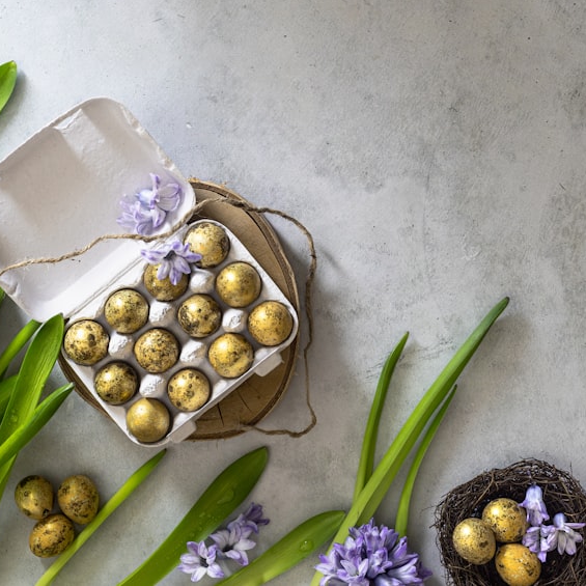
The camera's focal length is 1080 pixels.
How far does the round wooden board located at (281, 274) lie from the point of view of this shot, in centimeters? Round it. 64 centimeters
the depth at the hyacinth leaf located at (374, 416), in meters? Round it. 0.65 meters
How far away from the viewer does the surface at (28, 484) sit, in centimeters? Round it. 65 centimeters
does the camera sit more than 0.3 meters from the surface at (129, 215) yes
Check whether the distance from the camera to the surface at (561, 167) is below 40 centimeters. no
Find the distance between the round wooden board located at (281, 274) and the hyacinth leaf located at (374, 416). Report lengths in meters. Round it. 0.10 meters
